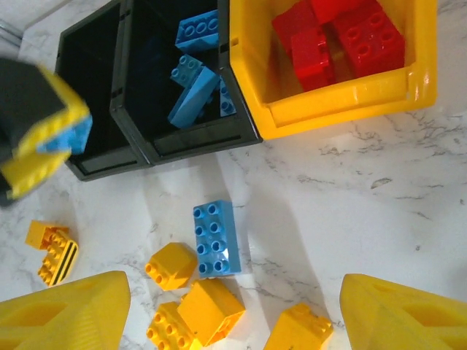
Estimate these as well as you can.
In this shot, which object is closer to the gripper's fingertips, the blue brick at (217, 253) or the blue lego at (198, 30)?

The blue brick

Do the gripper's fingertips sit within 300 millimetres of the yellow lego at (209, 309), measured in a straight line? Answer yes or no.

Yes

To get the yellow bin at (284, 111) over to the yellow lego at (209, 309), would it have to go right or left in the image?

Left

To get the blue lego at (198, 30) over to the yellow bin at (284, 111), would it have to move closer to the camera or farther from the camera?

Closer

